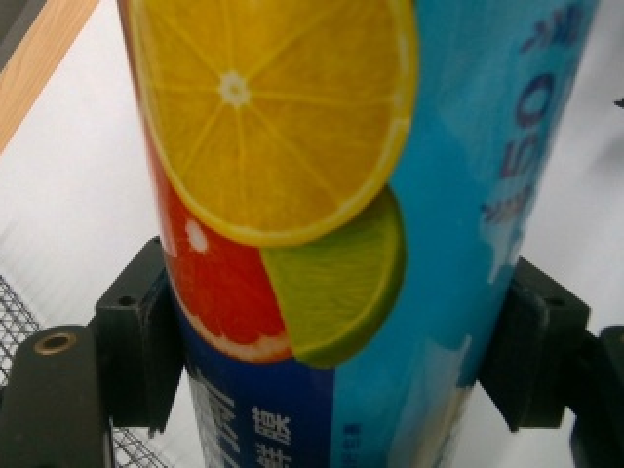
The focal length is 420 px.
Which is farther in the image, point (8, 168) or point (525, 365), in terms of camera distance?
point (8, 168)

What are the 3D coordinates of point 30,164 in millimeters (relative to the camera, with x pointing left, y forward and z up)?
(251, 356, 62)

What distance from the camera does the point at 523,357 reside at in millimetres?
76

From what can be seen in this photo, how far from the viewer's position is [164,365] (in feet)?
0.25

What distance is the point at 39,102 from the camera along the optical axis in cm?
36.7

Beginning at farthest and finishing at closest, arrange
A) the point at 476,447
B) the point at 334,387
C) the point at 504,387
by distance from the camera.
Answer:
the point at 476,447, the point at 504,387, the point at 334,387

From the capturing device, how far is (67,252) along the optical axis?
32.8cm

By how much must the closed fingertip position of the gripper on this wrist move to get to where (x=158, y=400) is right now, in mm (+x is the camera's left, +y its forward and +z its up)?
(28, -40, -23)

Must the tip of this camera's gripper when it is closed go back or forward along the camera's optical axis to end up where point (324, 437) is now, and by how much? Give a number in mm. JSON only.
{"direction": "back", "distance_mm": 49}

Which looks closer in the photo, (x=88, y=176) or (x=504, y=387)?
(x=504, y=387)

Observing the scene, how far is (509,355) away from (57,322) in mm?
339

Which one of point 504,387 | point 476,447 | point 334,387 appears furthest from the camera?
point 476,447

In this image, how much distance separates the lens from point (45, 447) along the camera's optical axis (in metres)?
0.05

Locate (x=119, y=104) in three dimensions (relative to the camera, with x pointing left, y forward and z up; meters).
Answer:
(0.161, 0.341, 0.109)

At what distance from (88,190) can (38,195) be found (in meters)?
0.06

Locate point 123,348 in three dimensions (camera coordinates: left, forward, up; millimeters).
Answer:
(32, 69, -19)

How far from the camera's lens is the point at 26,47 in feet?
1.31

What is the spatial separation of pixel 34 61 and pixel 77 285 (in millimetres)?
240

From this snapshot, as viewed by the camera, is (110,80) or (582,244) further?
(110,80)

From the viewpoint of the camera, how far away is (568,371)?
0.07 meters

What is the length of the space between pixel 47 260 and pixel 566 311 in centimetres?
36.8

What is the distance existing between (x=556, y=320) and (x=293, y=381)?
0.143ft

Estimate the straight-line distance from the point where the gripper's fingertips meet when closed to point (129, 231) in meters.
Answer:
0.25

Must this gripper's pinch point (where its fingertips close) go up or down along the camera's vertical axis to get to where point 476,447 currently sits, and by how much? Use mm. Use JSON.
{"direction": "down", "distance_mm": 107}

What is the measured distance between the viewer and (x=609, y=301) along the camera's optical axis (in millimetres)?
233

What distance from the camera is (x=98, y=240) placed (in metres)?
0.32
